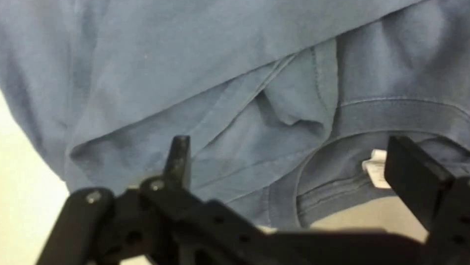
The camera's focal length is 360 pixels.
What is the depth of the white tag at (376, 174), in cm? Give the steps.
Real size ≈ 2.5 cm
Edges: (373, 150), (378, 188)
Apparent size = sqrt((378 - 373)^2 + (188 - 150)^2) = 38 px
Distance = focal length * real size / apparent size = 360 * 2.5 / 38 = 23.7 cm
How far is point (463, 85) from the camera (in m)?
0.24
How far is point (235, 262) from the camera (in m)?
0.08
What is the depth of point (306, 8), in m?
0.21
